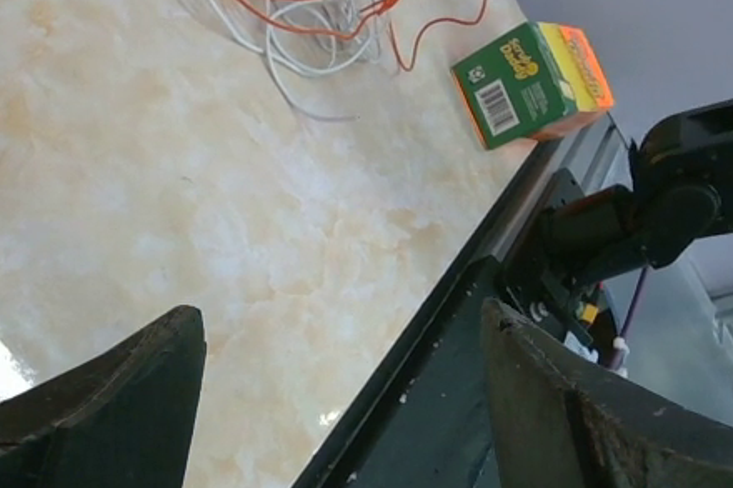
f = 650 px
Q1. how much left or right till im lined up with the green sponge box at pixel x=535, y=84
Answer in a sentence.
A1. The side-to-side move that centers the gripper on the green sponge box is 136 millimetres right.

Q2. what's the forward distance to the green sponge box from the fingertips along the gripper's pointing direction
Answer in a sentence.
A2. Ignoring sideways offset, the green sponge box is ahead of the fingertips along the approach axis by 294 millimetres.

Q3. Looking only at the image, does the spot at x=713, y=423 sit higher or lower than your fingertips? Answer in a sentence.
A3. The spot at x=713, y=423 is lower in the image.

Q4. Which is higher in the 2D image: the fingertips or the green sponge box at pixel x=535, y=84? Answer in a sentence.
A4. In the 2D image, the green sponge box at pixel x=535, y=84 appears higher than the fingertips.

